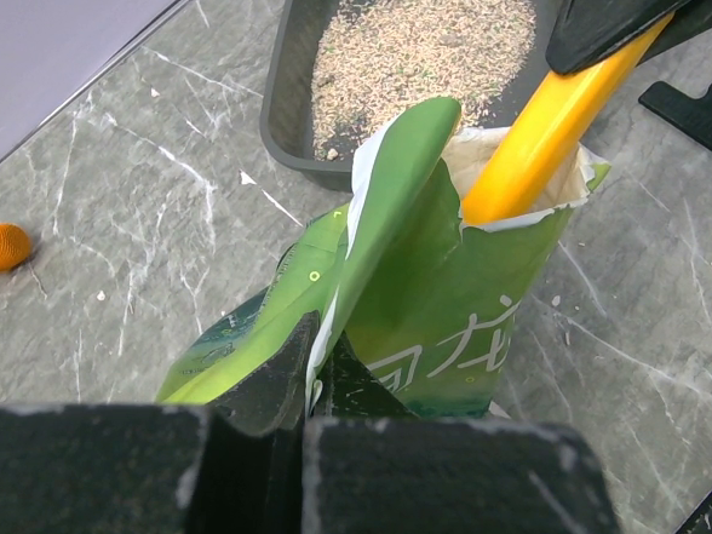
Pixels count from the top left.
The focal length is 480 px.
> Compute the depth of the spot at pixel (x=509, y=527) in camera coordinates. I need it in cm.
3.0 cm.
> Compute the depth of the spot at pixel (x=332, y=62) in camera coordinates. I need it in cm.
48.6 cm.
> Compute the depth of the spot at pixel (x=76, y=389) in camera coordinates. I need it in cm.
40.9 cm.
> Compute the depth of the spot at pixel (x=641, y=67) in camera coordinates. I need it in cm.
40.2 cm.
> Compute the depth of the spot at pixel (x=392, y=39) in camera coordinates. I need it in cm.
47.9 cm.
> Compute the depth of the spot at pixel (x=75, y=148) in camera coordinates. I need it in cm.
54.4 cm.
